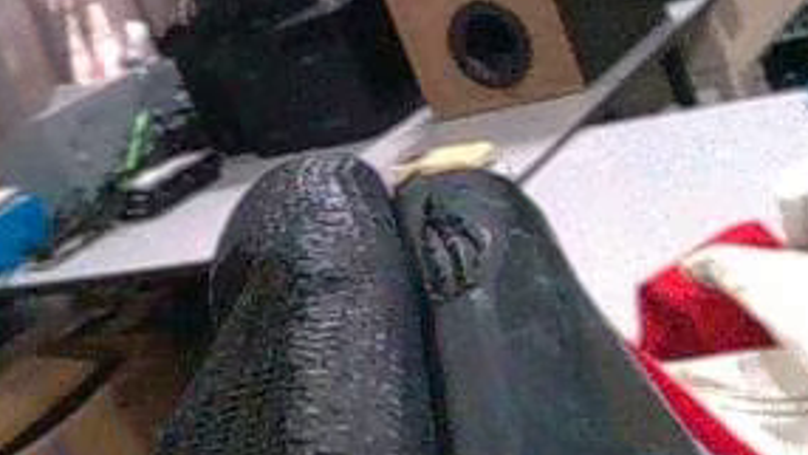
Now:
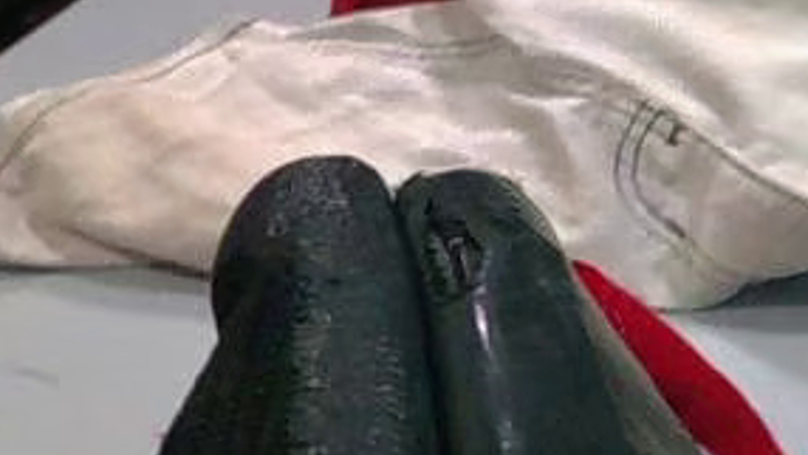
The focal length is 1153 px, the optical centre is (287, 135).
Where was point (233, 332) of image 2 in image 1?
on the gripper
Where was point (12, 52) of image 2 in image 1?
hidden
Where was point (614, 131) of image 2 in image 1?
out of view
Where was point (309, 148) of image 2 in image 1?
out of view
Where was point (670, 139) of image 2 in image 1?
out of view
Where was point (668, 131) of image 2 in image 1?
out of view
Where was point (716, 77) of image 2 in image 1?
out of view
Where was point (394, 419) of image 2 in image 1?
on the gripper
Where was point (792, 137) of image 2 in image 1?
out of view
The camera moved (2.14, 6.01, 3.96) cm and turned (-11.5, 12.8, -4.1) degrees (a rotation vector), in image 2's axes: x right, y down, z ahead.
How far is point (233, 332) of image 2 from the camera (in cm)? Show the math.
In image 1: it moves with the camera, so can't triangulate
Estimated depth: about 7.2 cm
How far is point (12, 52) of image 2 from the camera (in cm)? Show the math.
In image 1: hidden, so can't triangulate
Estimated depth: about 79.3 cm
